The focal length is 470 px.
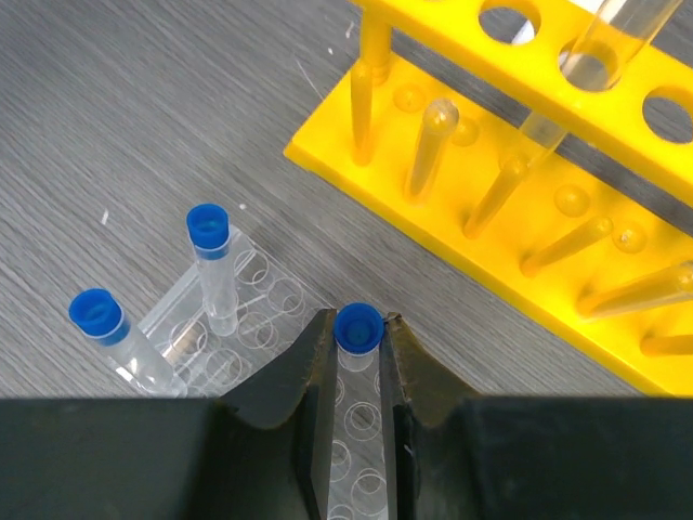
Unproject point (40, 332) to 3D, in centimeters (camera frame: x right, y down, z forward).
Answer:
(-14.6, 3.5, 22.8)

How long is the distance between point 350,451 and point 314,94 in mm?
183

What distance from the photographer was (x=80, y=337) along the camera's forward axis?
227 millimetres

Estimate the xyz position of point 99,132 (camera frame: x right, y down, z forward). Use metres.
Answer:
(-0.131, -0.068, 0.254)

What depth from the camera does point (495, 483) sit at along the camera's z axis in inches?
1.23

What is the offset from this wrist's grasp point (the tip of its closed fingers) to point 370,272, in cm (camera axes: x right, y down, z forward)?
(0.9, -1.4, 8.2)

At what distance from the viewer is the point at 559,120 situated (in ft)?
0.52

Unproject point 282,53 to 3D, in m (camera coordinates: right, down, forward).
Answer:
(-0.036, -0.115, 0.263)

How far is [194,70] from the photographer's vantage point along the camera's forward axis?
0.859ft

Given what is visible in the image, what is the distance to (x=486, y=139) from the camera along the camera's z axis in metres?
0.23

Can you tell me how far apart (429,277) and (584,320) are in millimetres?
73

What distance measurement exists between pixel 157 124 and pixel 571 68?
20.3 cm

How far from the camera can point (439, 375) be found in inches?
3.58

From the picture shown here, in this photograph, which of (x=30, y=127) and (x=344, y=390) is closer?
(x=344, y=390)

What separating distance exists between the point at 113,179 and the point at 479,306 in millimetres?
197

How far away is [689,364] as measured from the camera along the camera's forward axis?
0.20m

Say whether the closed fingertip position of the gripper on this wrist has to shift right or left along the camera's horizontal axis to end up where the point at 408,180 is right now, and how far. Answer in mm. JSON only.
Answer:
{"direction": "right", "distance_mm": 24}

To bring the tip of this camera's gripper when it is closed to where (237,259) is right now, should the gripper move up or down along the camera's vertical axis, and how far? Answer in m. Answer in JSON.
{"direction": "up", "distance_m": 0.020}

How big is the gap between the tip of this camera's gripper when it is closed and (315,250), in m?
0.09

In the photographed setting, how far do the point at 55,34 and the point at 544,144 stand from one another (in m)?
0.27

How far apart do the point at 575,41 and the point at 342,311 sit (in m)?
0.12

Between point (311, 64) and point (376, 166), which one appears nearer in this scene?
point (376, 166)

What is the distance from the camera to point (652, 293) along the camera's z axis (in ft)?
0.52

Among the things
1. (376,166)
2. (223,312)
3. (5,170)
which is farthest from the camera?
(5,170)

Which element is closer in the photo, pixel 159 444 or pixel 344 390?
pixel 159 444

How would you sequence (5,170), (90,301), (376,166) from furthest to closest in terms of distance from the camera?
1. (5,170)
2. (376,166)
3. (90,301)

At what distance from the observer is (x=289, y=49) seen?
264mm
